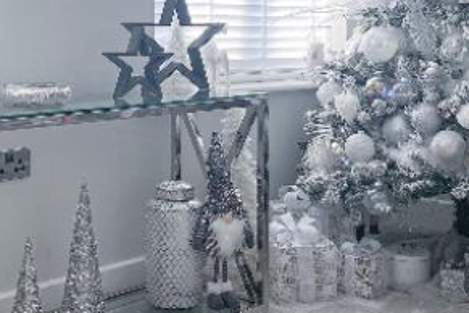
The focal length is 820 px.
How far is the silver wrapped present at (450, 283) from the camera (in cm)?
307.4
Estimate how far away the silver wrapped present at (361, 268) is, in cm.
307.8
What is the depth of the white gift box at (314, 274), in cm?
301.8
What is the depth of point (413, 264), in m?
3.205
